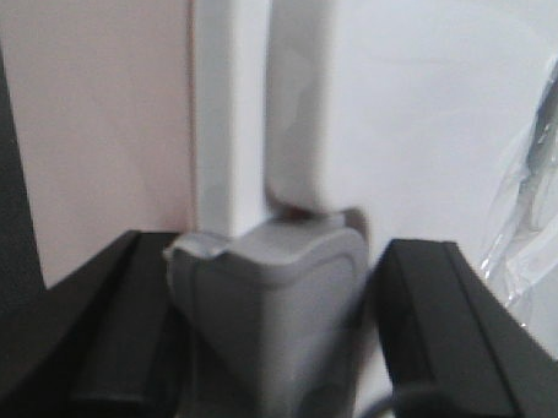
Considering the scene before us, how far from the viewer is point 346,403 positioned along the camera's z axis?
4.79 inches

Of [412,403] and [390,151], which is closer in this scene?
[412,403]

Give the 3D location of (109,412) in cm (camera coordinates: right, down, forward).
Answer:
(-2.1, 2.5, 7.7)

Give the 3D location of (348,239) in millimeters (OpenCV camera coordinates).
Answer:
(11, 5, 99)

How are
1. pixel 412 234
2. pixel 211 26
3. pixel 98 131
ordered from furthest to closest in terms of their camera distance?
1. pixel 412 234
2. pixel 98 131
3. pixel 211 26

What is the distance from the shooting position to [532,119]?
0.559 feet

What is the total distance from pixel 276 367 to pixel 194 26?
5.2 centimetres

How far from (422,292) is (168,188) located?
4.3 centimetres

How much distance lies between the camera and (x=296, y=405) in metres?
0.10

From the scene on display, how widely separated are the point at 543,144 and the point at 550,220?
0.181ft

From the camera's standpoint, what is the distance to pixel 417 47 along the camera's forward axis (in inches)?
4.09

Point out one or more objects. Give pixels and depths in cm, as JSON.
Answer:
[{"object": "grey latch", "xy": [270, 352], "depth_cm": 9.2}]

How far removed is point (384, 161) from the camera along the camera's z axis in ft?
0.36

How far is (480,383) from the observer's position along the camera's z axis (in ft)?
0.25

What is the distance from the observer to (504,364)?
7.9 cm

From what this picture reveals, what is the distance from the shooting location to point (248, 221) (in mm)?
94

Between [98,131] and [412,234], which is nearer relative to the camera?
[98,131]
